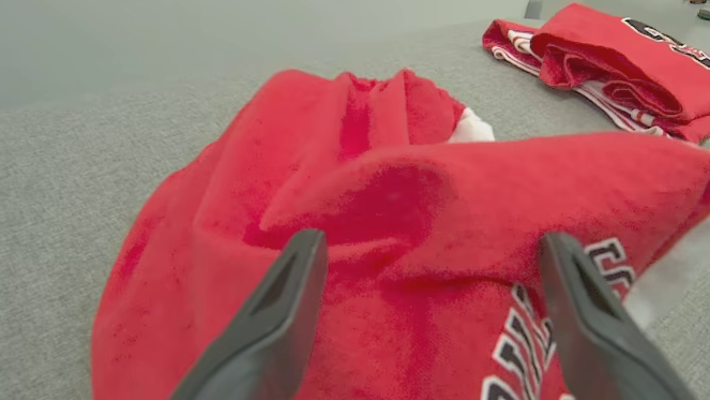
**Question:** Can you tell me whether the spot at pixel 18,352 or the spot at pixel 228,14 is closer to the camera?
**Answer:** the spot at pixel 18,352

**Question:** Which one is deeper in the image, the spot at pixel 378,29 or the spot at pixel 397,395?
**Answer:** the spot at pixel 378,29

**Question:** The spot at pixel 648,269 vs the spot at pixel 680,105: is the first one nearer the camera? Write 1 for yes and 0 for no.
**Answer:** 1

**Question:** how far away is the spot at pixel 73,376 from the camera in this shot
Measure in centimetres.
**Answer:** 17.4 centimeters

**Question:** How far is the spot at pixel 73,376 away from the spot at pixel 648,269? Measure in centimetres.
**Answer:** 17.5 centimeters

**Question:** How far is the spot at pixel 680,105 away from the spot at pixel 18,352? Measure in centimetres.
**Answer:** 36.7 centimeters

